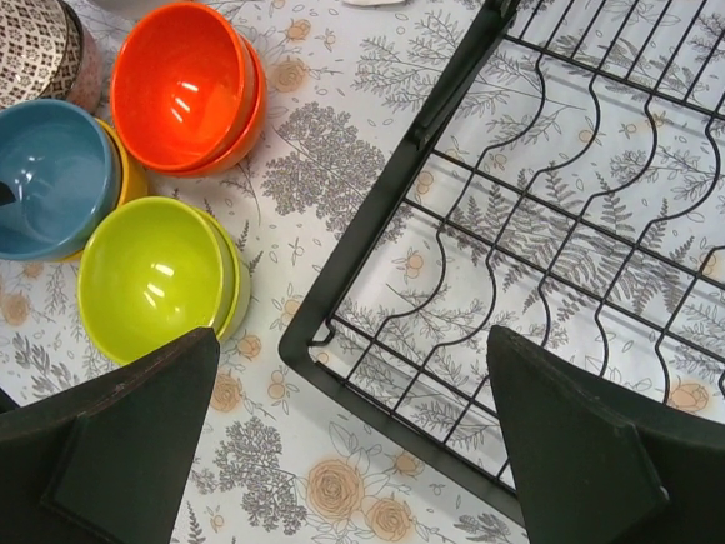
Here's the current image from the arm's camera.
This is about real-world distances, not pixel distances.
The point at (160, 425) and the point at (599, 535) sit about nine centimetres from each other.
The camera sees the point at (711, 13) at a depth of thirty-two centimetres.
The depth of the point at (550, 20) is thirty-four centimetres.
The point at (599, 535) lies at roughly eight centimetres from the camera.
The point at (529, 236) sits thirty-two centimetres from the camera.
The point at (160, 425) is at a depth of eleven centimetres.
